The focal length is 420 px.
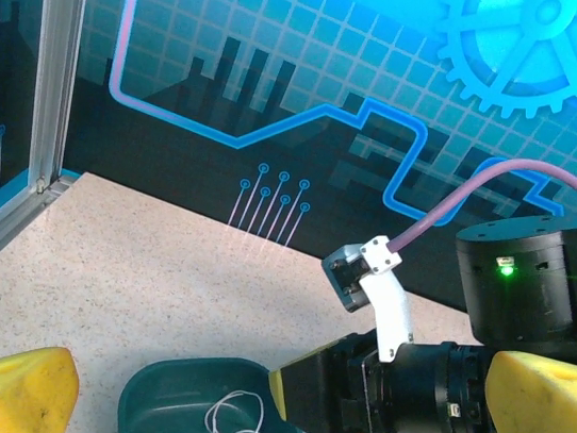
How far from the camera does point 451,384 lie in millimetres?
223

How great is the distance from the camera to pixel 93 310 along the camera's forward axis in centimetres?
47.8

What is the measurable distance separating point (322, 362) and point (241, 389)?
21.2cm

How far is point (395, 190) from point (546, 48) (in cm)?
28.7

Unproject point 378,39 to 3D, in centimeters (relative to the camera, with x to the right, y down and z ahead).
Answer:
(12.6, -24.8, 58.6)

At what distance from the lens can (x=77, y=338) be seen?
44.1 cm

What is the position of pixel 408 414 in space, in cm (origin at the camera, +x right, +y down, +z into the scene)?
(6.8, 11.2, 23.5)

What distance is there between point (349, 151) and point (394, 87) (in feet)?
0.380

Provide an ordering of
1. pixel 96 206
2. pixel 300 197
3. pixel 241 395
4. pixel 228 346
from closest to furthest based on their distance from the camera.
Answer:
pixel 241 395, pixel 228 346, pixel 96 206, pixel 300 197

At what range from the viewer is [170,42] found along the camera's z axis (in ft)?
1.936

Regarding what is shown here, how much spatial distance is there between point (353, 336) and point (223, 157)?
1.504ft

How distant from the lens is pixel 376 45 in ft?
1.934

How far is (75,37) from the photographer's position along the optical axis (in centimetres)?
58.1

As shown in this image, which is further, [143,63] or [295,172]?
[295,172]

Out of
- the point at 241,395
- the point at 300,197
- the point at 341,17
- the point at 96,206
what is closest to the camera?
the point at 241,395

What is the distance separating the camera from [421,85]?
61.6cm

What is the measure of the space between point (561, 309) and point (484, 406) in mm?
64

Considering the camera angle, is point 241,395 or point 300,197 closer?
point 241,395

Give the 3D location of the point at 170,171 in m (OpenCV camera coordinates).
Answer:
(-0.198, -0.075, 0.692)

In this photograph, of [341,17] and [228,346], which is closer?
[228,346]

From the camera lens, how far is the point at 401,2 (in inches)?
22.15

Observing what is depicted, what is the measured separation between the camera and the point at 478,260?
0.682 feet

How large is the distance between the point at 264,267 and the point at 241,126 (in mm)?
229
